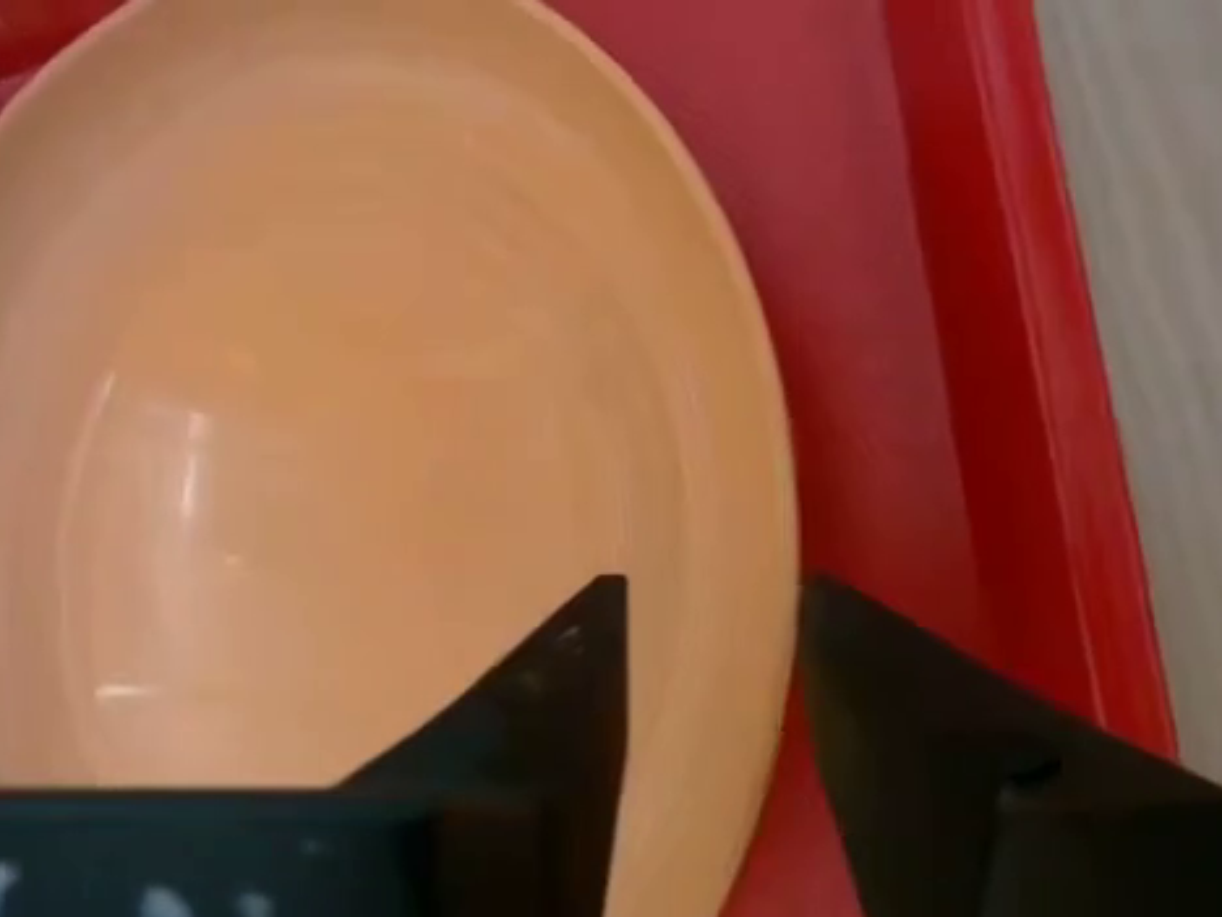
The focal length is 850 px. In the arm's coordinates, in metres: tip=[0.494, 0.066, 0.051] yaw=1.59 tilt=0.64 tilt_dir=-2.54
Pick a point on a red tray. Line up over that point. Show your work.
Red tray: pixel (860, 118)
Going straight down, the gripper lands at: (770, 625)
Offset right in the picture ≈ 0.017 m
Offset up in the picture ≈ 0.094 m
Picture right, in the arm's axes = (cos(yaw), sin(yaw)) = (cos(1.59), sin(1.59)) = (-0.019, 1.000)
Picture up, in the arm's axes = (-sin(yaw), cos(yaw)) = (-1.000, -0.019)
Move = offset right · picture right + offset up · picture up = 0.017 · (-0.019, 1.000) + 0.094 · (-1.000, -0.019) = (-0.094, 0.015) m
Goal = tip + move = (0.494, 0.066) + (-0.094, 0.015) = (0.400, 0.081) m
Length of the move = √((-0.094)² + 0.015²) = 0.095 m
Lined up to begin with (within 0.02 m)? 0.095 ≥ 0.02, so no
